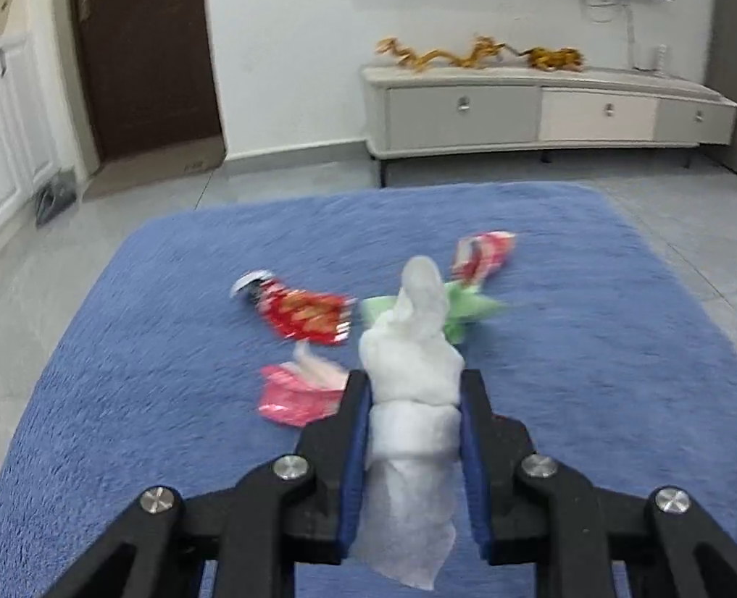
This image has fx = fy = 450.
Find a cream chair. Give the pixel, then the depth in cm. This photo doesn't show any cream chair.
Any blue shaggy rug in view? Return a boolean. True
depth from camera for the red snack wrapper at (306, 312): The depth is 33.5 cm.
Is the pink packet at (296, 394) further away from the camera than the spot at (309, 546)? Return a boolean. True
